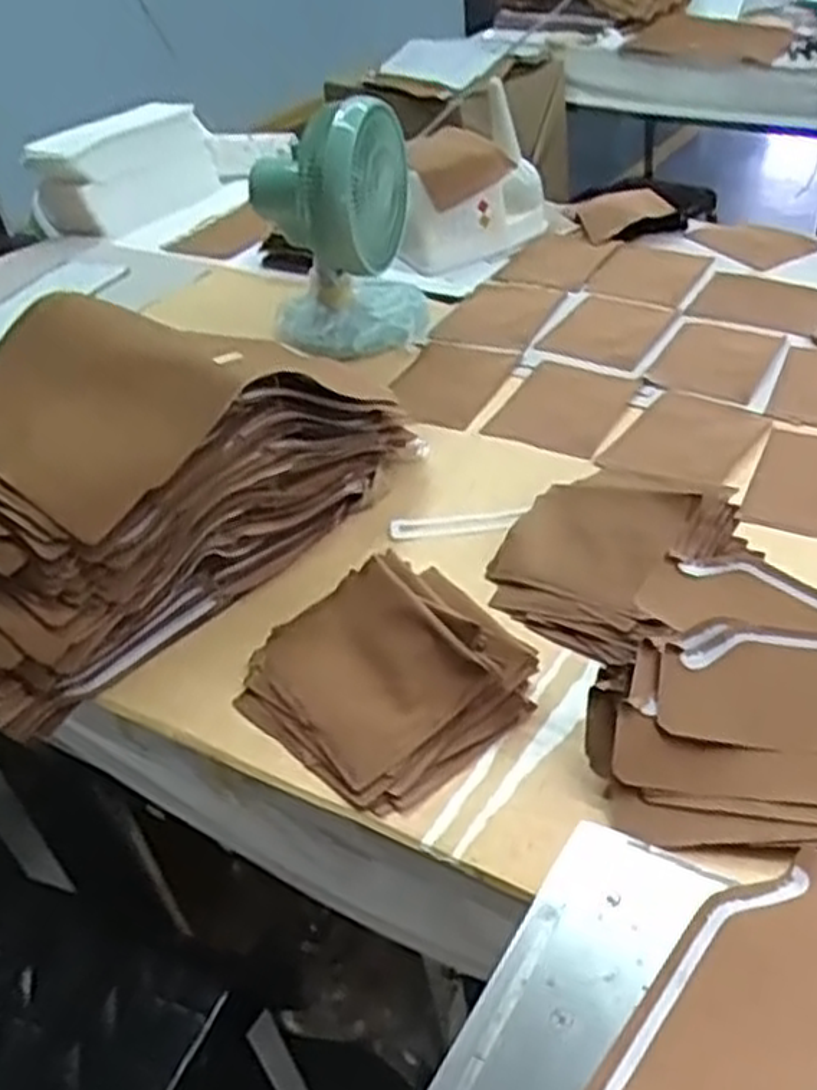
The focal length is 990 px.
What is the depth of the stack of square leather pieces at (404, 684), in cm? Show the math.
Edges: (296, 614), (472, 761)
Real size: about 19.3 cm
Apparent size = sqrt((472 - 296)^2 + (761 - 614)^2) = 229 px
Distance from the camera = focal length * real size / apparent size = 990 * 19.3 / 229 = 83.4 cm
